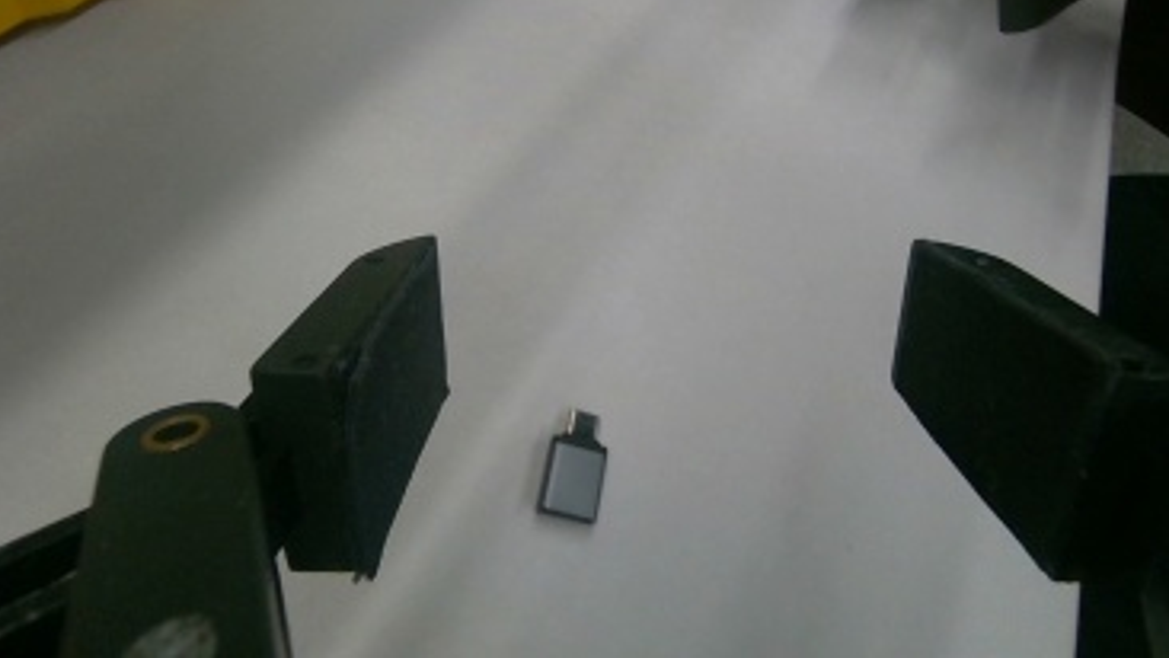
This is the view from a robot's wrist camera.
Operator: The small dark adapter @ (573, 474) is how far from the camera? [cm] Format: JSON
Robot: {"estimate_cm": 17.0}
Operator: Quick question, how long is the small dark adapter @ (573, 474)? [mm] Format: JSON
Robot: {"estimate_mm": 26}
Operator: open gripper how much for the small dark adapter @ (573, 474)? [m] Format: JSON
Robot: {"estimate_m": 0.014}
